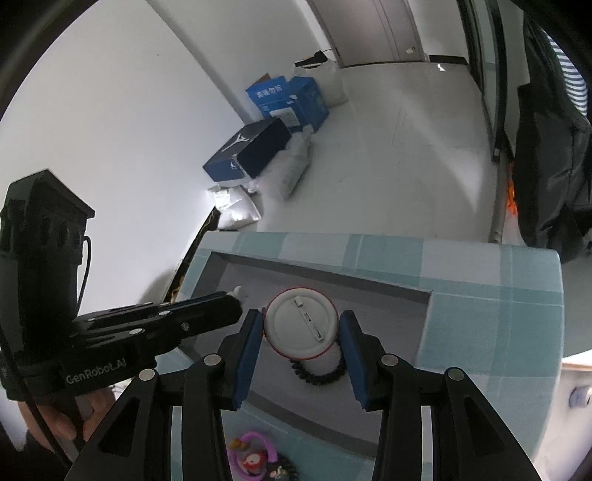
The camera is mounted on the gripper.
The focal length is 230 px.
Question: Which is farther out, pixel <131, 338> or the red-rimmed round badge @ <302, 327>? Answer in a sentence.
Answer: Of pixel <131, 338> and the red-rimmed round badge @ <302, 327>, the one with the larger depth is the red-rimmed round badge @ <302, 327>.

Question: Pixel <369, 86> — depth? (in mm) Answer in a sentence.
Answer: The range from the camera to pixel <369, 86> is 1223 millimetres.

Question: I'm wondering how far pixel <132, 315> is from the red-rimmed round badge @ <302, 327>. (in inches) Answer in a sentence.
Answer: Going straight from the red-rimmed round badge @ <302, 327> to pixel <132, 315> covers 4.8 inches.

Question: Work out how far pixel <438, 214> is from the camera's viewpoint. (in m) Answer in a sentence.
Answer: In this image, the depth of pixel <438, 214> is roughly 0.631 metres.

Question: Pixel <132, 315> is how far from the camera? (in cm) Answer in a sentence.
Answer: The distance between the lens and pixel <132, 315> is 12.7 centimetres.

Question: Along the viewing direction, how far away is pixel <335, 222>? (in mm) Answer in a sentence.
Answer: Pixel <335, 222> sits 784 millimetres from the camera.

